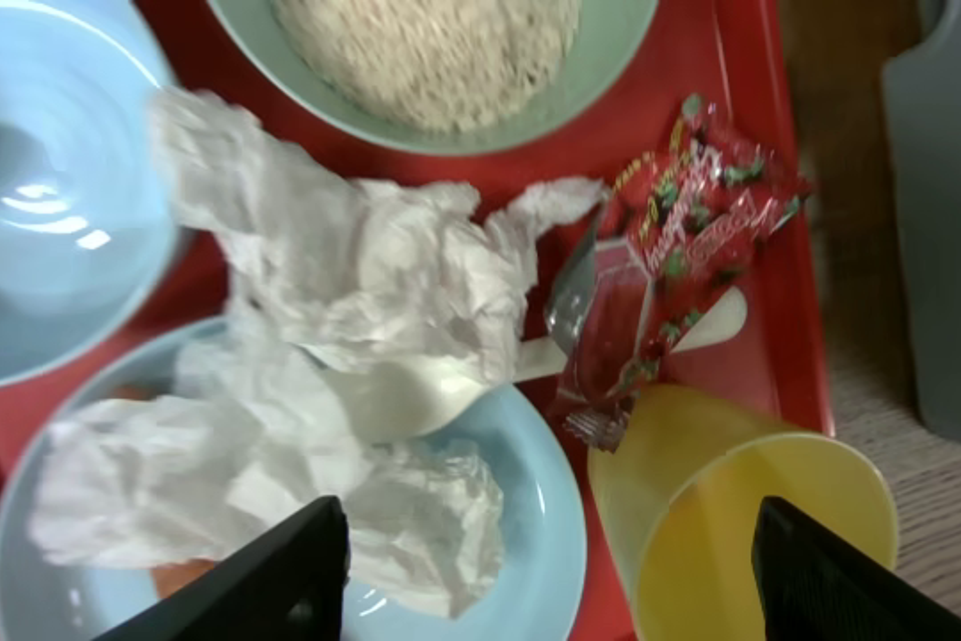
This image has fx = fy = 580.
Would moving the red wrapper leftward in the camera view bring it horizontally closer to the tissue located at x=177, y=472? Yes
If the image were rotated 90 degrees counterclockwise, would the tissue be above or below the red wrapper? Below
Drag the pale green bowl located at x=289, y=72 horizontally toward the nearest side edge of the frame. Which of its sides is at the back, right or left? Right
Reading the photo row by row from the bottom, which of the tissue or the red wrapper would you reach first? The tissue
